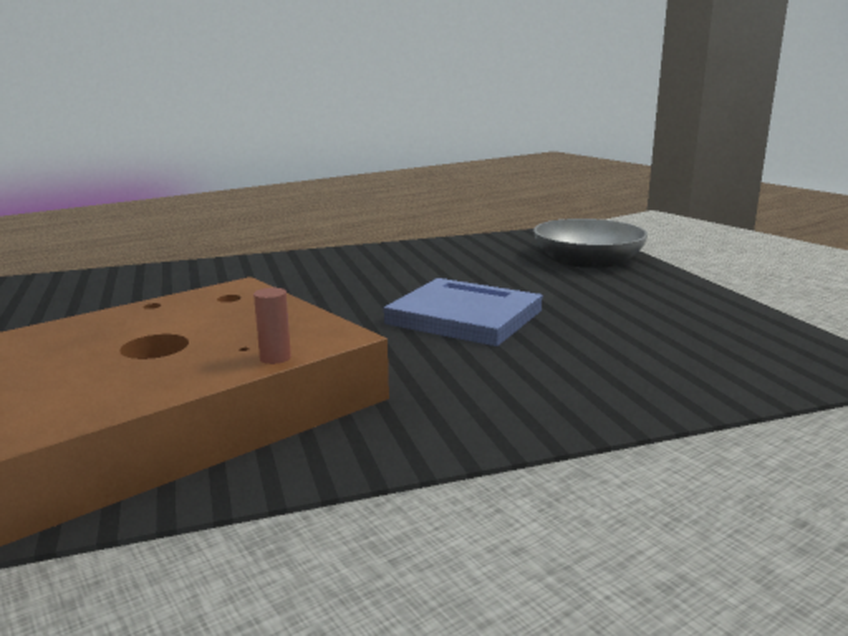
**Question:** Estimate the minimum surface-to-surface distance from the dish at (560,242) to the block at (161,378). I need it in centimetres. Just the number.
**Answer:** 25.2

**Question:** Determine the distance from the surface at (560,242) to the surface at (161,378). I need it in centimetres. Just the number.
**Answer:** 36.6

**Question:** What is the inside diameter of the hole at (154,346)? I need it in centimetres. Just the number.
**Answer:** 3.3

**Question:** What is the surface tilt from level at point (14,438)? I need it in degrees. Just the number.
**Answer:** 0

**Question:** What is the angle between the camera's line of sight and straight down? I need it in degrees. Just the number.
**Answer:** 70

